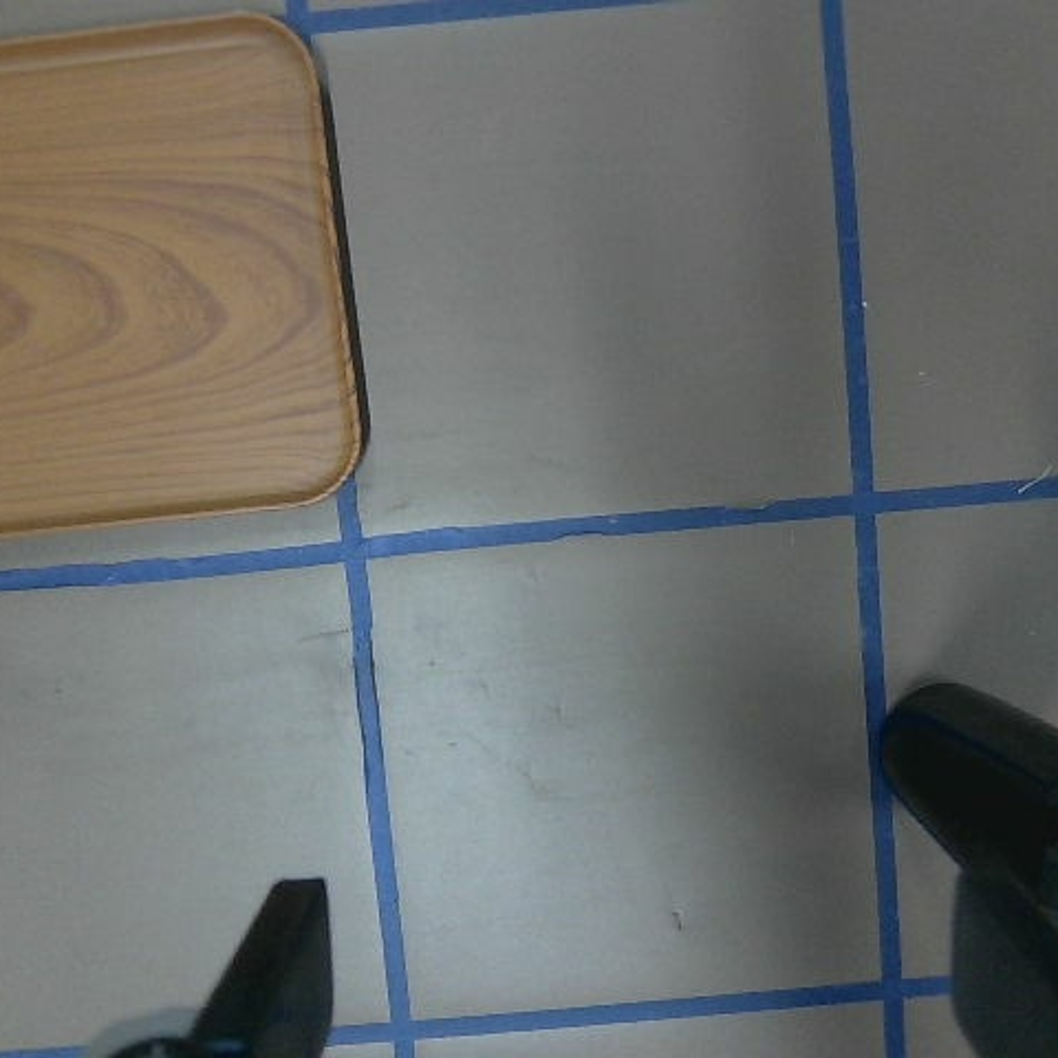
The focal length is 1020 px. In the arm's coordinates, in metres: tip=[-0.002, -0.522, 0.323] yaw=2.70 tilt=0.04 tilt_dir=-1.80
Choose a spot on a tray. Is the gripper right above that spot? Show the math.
Tray: at (95, 318)
Where the gripper would land: (587, 606)
Gap right in the image ≈ -0.226 m
Gap up in the image ≈ 0.136 m
Image right, in the arm's axes = (cos(yaw), sin(yaw)) = (cos(2.70), sin(2.70)) = (-0.904, 0.427)
Image up, in the arm's axes = (-sin(yaw), cos(yaw)) = (-0.427, -0.904)
Move = gap right * image right + gap up * image up = -0.226 * (-0.904, 0.427) + 0.136 * (-0.427, -0.904) = (0.146, -0.219) m
Target = tip + move = (-0.002, -0.522) + (0.146, -0.219) = (0.144, -0.741) m
Length of the move = sqrt(0.146^2 + (-0.219)^2) = 0.263 m
Lined up (within 0.02 m)? 0.263 >= 0.02, so no
